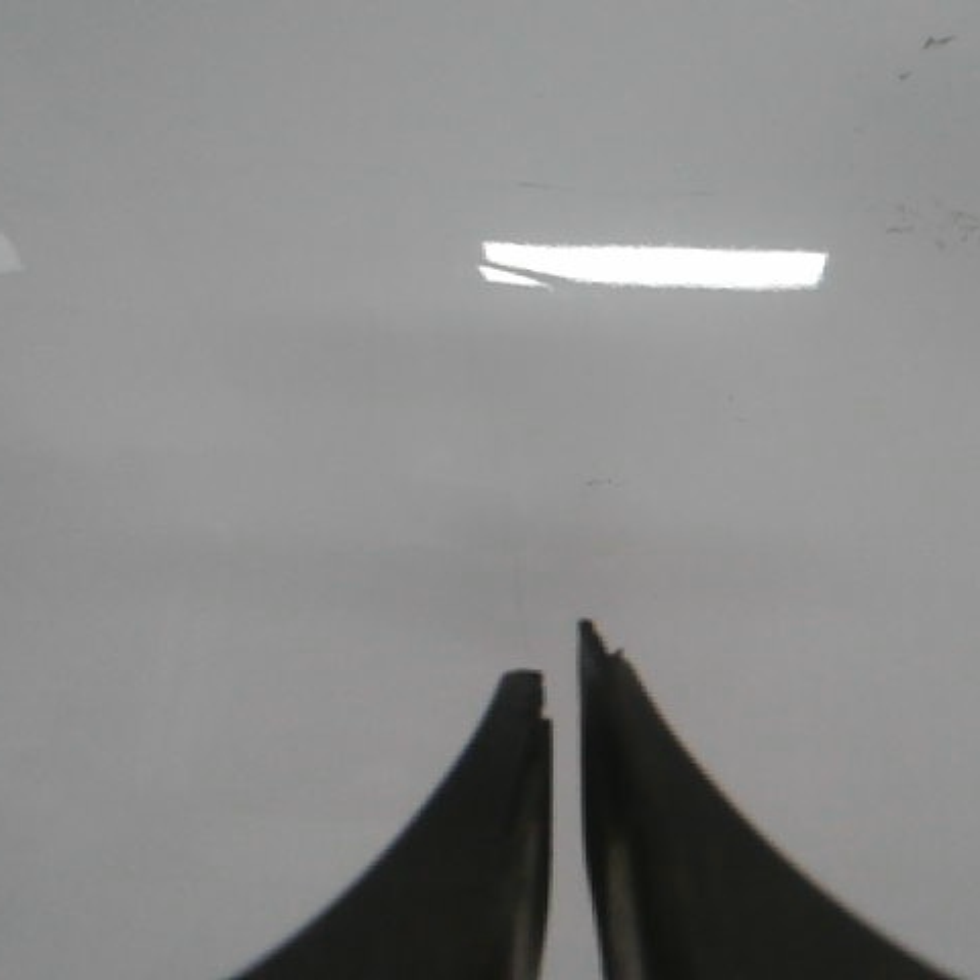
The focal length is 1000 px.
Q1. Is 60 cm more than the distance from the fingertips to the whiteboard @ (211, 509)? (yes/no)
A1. yes

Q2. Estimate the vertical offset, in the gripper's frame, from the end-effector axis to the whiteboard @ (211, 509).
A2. 6.5 cm down

